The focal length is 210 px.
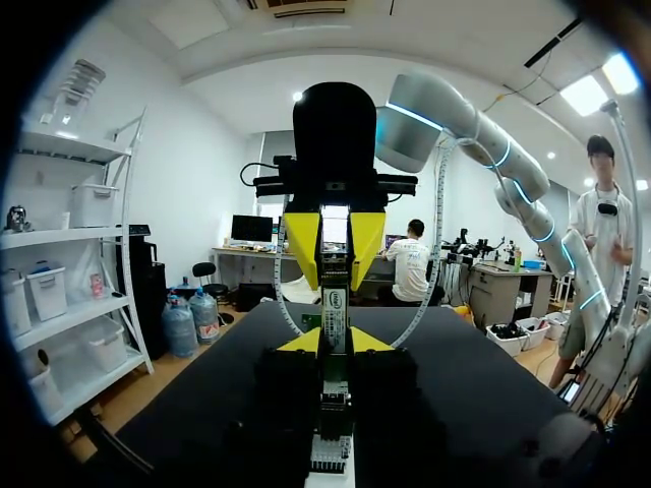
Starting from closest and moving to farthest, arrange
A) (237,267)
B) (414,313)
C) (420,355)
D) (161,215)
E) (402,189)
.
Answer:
(402,189) < (420,355) < (414,313) < (161,215) < (237,267)

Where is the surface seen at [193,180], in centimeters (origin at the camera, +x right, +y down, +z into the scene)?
(-160.0, -77.3, 195.6)

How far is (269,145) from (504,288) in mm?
3642

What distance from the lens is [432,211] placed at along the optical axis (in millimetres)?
2914

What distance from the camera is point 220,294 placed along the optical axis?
6.173 ft

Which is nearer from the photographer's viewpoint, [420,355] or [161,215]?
[420,355]

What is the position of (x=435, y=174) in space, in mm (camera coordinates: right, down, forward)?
(1539, -1134, 2874)

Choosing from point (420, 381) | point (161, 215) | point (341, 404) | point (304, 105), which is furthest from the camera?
point (161, 215)

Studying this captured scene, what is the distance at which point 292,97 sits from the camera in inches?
79.09

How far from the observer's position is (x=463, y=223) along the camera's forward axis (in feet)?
9.304

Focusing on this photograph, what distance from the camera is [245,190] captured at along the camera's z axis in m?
3.113

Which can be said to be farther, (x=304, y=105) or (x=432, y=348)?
(x=432, y=348)

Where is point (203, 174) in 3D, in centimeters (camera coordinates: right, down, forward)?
(-158.8, -90.1, 213.3)

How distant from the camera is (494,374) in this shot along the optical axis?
0.281 metres

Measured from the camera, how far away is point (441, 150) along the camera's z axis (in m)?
2.841

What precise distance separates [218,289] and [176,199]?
1037 mm

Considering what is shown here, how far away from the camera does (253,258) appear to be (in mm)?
2929

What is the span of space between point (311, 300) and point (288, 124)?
2509 mm

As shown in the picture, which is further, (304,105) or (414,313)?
(414,313)

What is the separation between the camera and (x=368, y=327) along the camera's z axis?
1.803ft

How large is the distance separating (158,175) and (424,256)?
266.7 centimetres

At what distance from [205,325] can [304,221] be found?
1.826 m

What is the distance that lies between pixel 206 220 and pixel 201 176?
549mm
